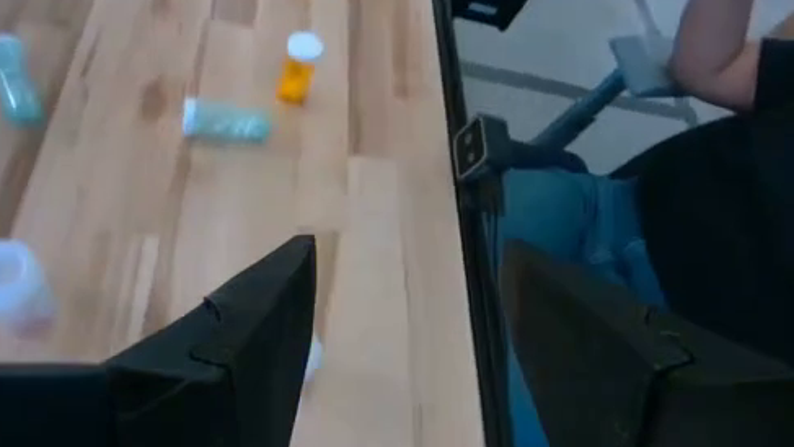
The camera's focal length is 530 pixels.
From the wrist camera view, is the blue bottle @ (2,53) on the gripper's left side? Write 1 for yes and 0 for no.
1

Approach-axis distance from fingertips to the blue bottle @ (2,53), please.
~27.8 centimeters.

